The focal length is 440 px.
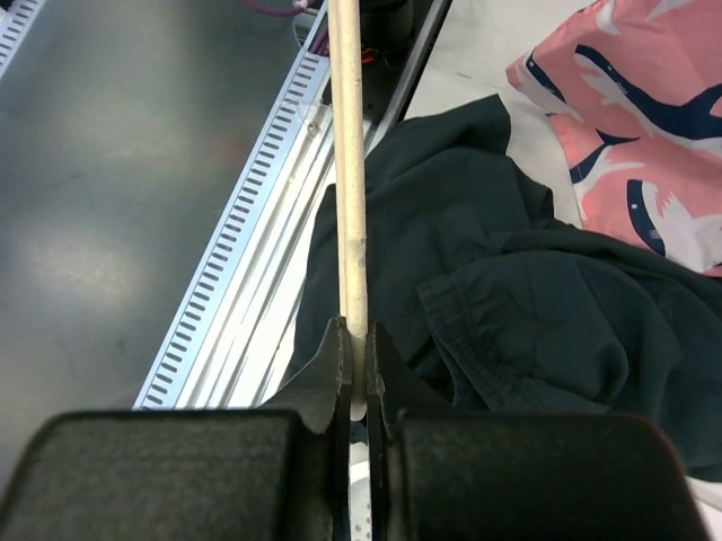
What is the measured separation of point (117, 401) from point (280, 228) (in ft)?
0.777

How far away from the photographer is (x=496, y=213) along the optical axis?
1.316ft

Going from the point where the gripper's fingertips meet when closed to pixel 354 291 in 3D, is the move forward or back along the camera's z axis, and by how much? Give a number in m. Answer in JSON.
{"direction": "back", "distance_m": 0.019}

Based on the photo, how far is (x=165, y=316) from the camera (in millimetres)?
448

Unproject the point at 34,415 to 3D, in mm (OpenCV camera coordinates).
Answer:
(-335, 142, 441)

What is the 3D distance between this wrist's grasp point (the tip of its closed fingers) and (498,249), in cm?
26.7

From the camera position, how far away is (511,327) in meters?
0.371

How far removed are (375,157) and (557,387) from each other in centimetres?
26.6

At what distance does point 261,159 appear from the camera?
0.471 meters

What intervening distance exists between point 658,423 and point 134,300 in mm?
490

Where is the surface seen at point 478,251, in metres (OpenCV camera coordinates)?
(0.101, -0.021, 0.394)

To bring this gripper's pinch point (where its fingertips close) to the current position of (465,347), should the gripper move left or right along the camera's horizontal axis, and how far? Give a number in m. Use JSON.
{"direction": "right", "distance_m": 0.084}

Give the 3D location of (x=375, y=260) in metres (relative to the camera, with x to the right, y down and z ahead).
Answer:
(0.009, -0.013, 0.413)

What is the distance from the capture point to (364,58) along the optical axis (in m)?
0.470

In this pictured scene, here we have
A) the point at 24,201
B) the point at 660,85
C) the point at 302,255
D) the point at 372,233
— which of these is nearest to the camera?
the point at 660,85

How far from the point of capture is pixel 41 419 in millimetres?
439

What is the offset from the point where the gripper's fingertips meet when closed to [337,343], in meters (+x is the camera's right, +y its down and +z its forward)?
(-0.006, -0.001, -0.029)

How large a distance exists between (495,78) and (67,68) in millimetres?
495

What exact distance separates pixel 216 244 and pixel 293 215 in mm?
86

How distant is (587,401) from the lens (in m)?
0.330

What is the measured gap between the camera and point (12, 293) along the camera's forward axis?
18.41 inches

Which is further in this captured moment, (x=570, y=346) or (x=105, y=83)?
(x=105, y=83)

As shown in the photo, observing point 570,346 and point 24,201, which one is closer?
point 570,346

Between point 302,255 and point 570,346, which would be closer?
point 570,346

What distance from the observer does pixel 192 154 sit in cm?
48.0

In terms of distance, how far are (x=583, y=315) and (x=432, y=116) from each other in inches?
9.12

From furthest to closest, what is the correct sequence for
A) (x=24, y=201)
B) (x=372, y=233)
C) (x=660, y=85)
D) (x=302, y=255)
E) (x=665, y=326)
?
(x=24, y=201) > (x=302, y=255) > (x=372, y=233) > (x=665, y=326) > (x=660, y=85)
